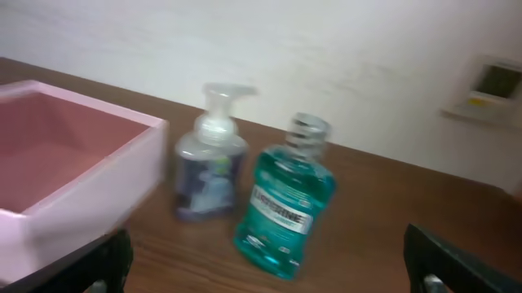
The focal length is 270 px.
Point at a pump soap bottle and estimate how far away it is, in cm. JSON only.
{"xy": [210, 147], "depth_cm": 28.4}
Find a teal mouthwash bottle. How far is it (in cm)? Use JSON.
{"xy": [294, 186], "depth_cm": 23.1}
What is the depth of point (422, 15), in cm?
49.3
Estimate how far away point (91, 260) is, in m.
0.072
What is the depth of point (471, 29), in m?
0.491
